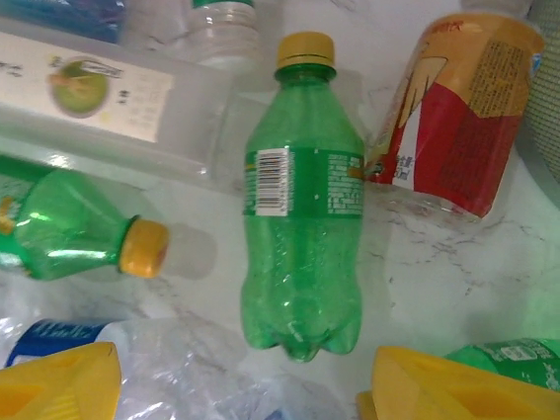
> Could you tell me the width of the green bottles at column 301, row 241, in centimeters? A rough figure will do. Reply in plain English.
The span of the green bottles at column 301, row 241 from edge to edge is 6 centimeters.
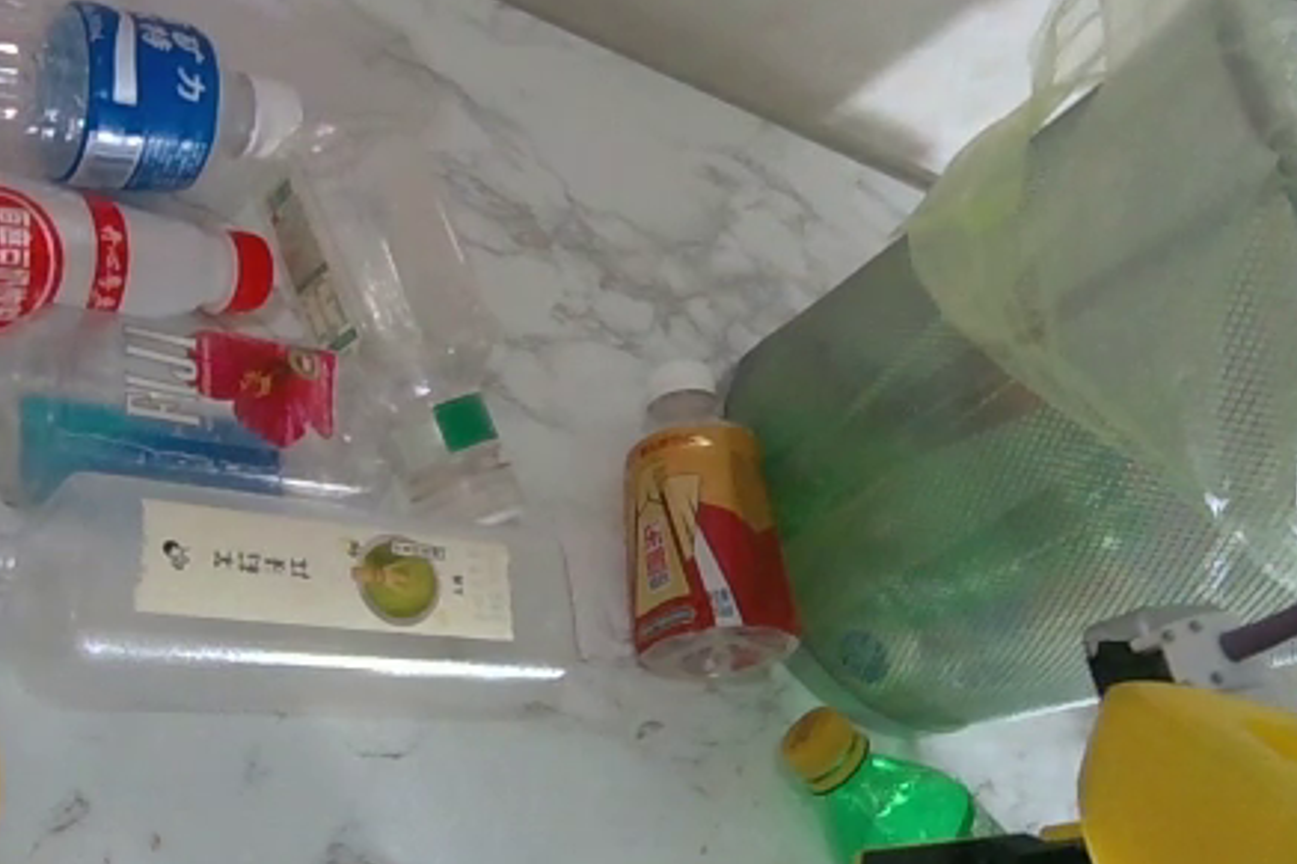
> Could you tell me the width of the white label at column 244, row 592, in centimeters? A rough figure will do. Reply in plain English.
The span of the white label at column 244, row 592 from edge to edge is 3 centimeters.
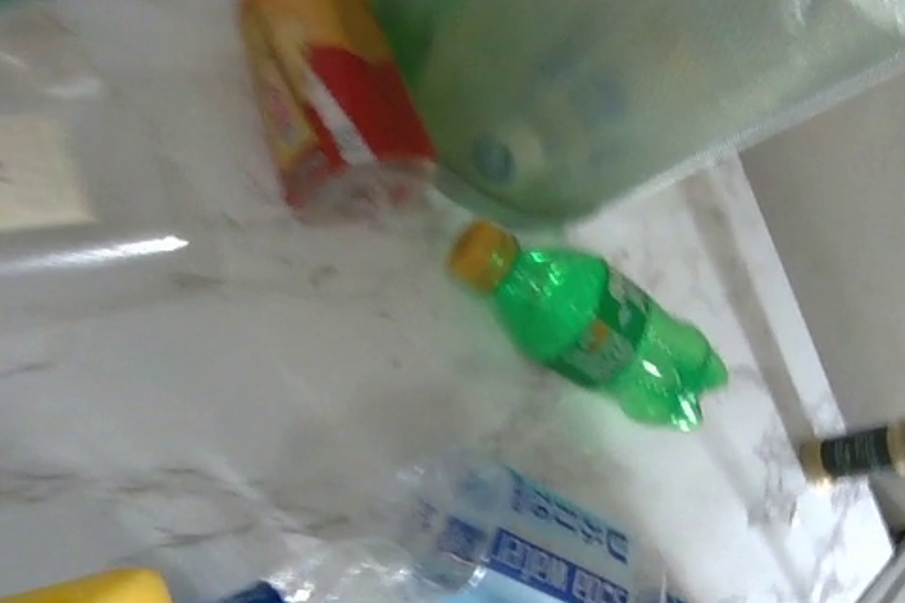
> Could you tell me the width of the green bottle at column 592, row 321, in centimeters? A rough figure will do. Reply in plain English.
The span of the green bottle at column 592, row 321 from edge to edge is 6 centimeters.
